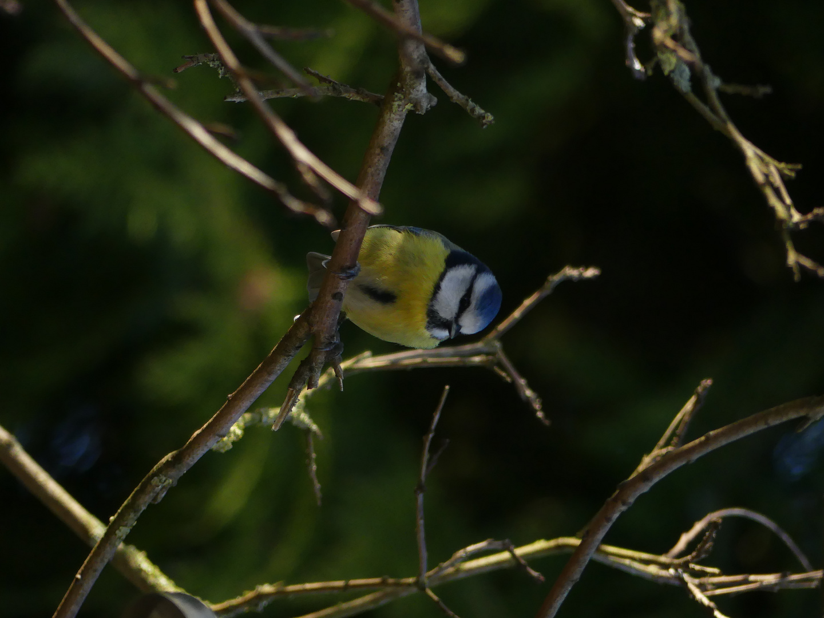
The depth of the thin twig at (x=439, y=359) is 503 mm.
Of the two, the spot at (x=791, y=366) and the bare twig at (x=423, y=488), the farther is the spot at (x=791, y=366).
The range from the camera to the blue tit is 565 mm.
The spot at (x=812, y=66) sits 775 mm from the camera.
The z-distance from the camera to the spot at (x=385, y=289) is 561 mm.
In the real scene, the spot at (x=385, y=289) and the blue tit at (x=414, y=288) are separated by 15 mm, point to point.
